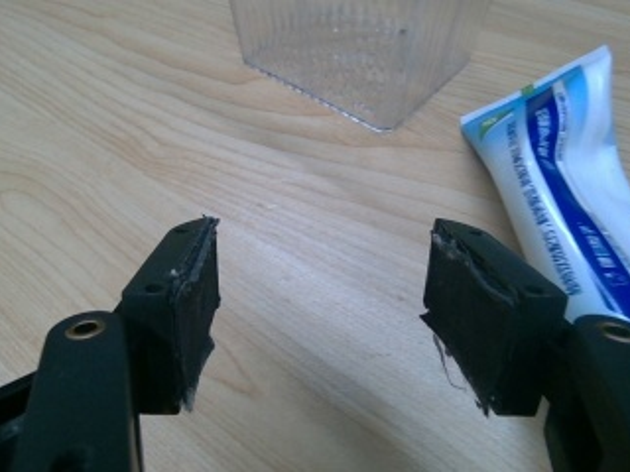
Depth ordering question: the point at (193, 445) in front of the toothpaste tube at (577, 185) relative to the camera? yes
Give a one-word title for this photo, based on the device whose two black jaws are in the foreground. Gripper
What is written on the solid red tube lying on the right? The tube is white and blue, not red.
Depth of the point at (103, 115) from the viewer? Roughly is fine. 22 cm
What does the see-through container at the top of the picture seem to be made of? Clear plastic
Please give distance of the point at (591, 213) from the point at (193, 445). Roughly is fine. 14 cm
